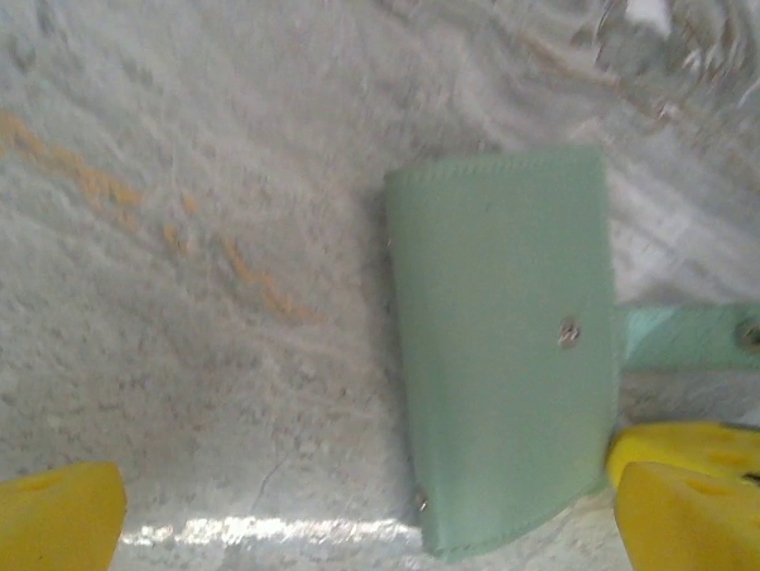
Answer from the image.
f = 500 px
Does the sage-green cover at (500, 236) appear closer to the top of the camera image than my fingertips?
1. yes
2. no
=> 1
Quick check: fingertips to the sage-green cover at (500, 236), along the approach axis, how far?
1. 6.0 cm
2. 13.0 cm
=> 1
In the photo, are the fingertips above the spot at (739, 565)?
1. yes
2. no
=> 1
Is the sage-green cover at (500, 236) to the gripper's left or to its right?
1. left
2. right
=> 2
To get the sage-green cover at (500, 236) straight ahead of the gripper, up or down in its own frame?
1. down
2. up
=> 2
